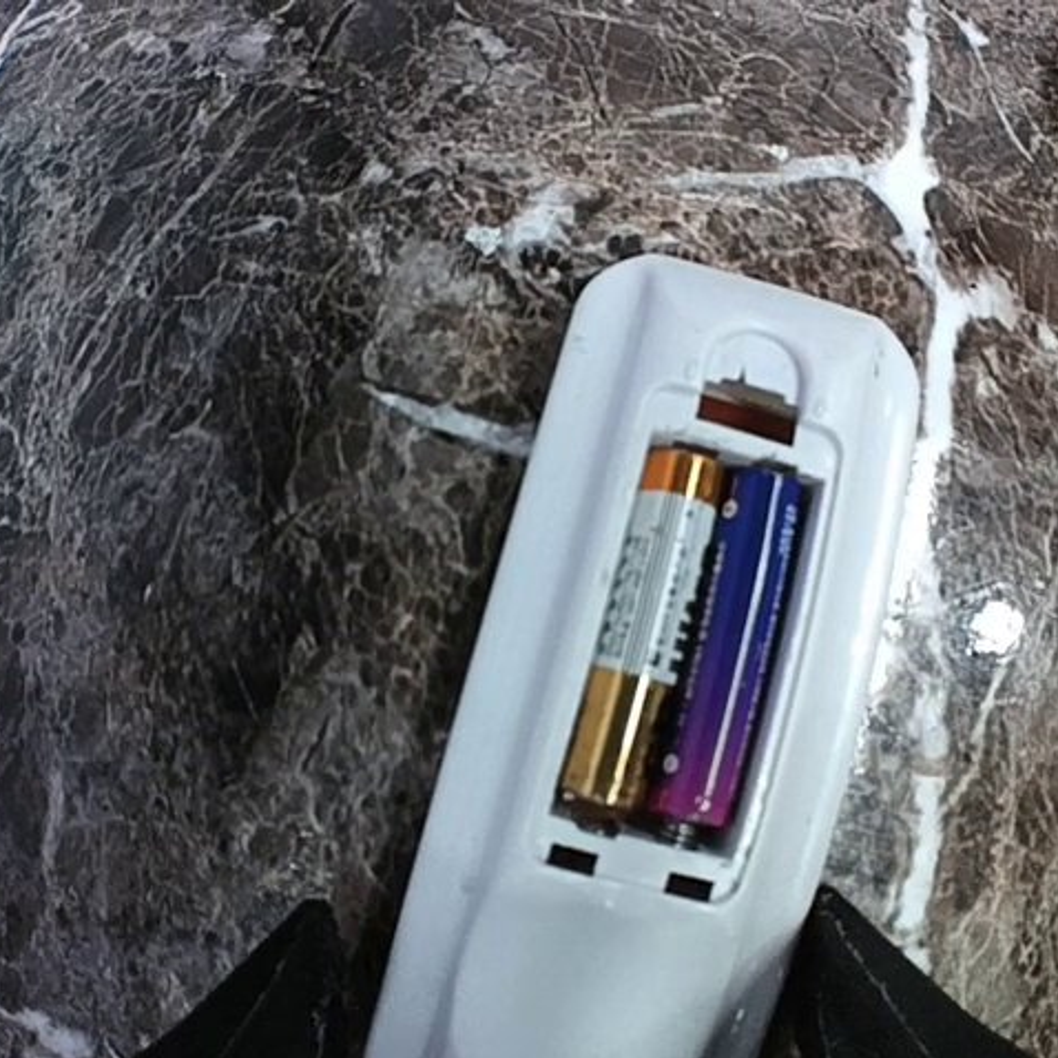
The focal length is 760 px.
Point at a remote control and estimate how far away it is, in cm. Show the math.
Pixel: (494, 755)
Opposite edges: (477, 648), (853, 751)
Span in pixels = sqrt((853 - 477)^2 + (751 - 648)^2) = 390 px
Actual span: about 4.6 cm
Depth = focal length * actual span / span in pixels = 760 * 4.6 / 390 = 9.0 cm
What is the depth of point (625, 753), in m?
0.082
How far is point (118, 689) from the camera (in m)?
0.103
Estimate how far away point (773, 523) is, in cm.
8.7
